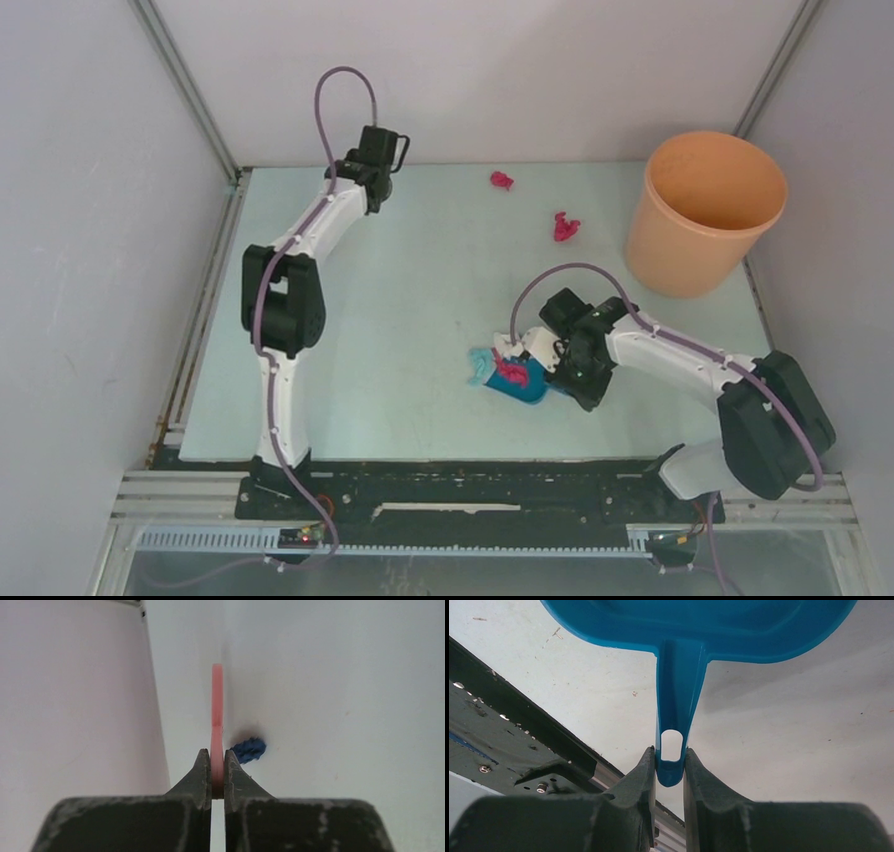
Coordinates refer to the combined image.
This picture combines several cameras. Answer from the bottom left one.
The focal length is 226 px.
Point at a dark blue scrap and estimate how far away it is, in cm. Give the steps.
Pixel: (249, 749)
Endpoints: (244, 740), (253, 759)
Span in the image = sqrt((253 - 244)^2 + (759 - 740)^2) = 21 px
Physical span: about 2.7 cm
Depth = focal length * physical span / span in the image = 226 * 2.7 / 21 = 29.1 cm
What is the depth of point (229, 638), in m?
0.283
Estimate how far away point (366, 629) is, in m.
0.191
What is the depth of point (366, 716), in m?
0.204
